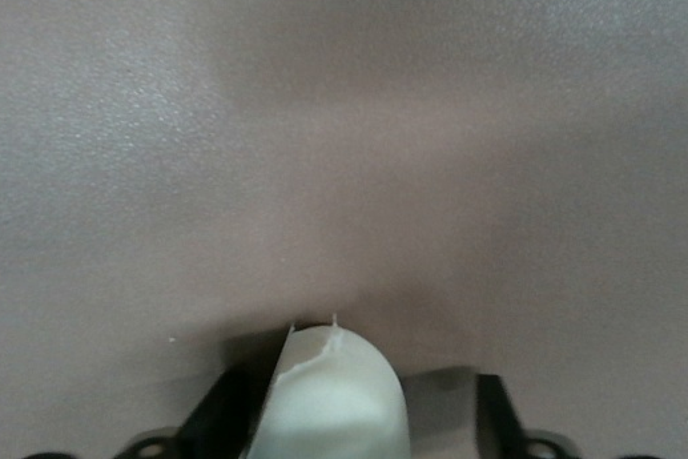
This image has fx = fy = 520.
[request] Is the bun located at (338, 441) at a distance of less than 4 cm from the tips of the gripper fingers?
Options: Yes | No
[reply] No
